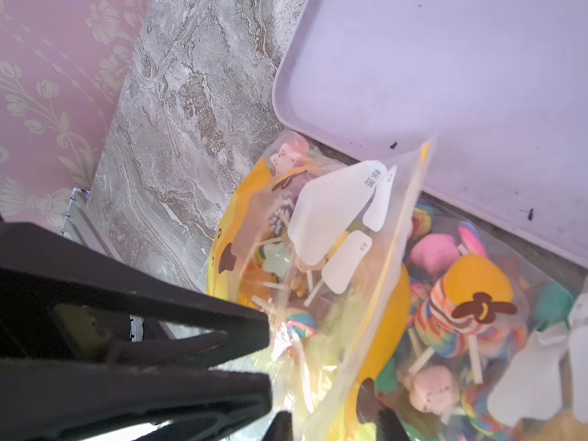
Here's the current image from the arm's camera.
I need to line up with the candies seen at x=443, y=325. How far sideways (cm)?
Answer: Right: 4.9 centimeters.
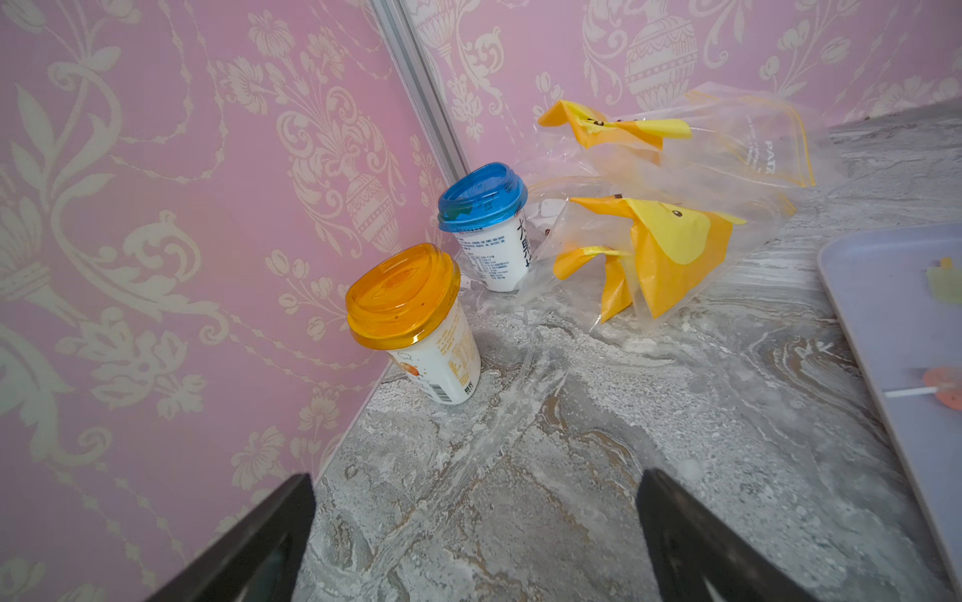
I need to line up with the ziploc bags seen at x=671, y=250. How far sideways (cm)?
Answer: Right: 13.6 centimeters.
